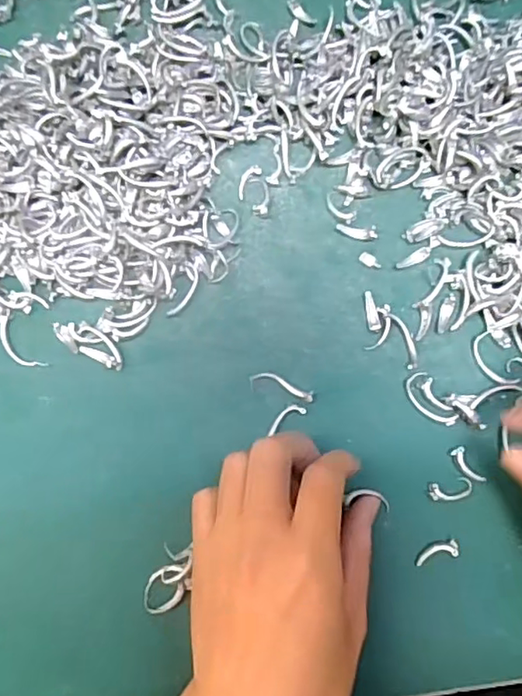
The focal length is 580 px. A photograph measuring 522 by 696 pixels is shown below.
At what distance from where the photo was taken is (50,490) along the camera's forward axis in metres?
0.28

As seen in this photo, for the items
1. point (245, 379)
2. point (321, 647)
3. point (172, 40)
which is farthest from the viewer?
point (172, 40)

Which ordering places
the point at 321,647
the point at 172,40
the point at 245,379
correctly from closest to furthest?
the point at 321,647
the point at 245,379
the point at 172,40

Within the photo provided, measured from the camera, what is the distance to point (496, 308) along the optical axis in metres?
0.29

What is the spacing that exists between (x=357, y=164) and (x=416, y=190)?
0.03 meters

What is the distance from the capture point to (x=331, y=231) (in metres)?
0.30

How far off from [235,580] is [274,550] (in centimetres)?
2.1

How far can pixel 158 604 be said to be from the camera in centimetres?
26.5

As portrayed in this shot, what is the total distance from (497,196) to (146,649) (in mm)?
276

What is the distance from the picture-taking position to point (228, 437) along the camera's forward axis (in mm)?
284

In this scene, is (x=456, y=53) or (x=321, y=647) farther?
(x=456, y=53)

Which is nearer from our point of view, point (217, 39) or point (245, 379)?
point (245, 379)

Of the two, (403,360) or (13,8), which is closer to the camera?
(403,360)

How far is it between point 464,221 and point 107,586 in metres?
0.25

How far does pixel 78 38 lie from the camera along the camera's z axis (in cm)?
32.5

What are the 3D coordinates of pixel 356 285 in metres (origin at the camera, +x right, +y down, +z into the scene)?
(0.049, -0.032, 0.299)

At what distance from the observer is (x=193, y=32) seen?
1.075ft

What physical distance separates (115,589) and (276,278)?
0.554 ft

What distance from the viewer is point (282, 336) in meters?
0.29

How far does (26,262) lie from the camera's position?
29.7 centimetres

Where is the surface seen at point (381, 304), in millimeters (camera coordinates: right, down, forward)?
(61, -22, 295)

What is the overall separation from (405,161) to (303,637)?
0.23 metres

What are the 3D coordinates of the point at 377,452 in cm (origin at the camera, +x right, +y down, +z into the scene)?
(5.6, 5.0, 28.2)
